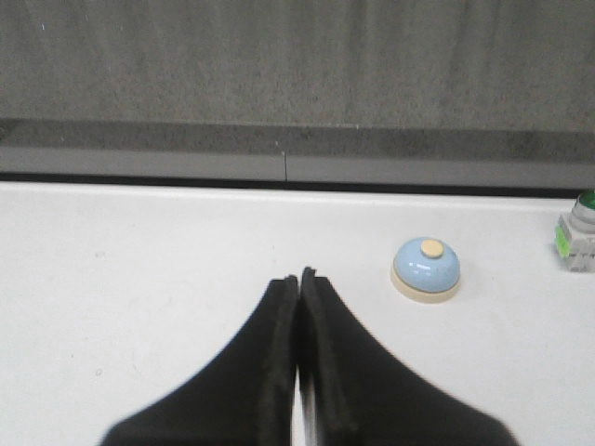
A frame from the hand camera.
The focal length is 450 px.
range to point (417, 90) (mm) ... 486
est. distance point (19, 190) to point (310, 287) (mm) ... 569
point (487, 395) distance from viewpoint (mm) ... 351
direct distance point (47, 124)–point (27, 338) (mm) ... 242
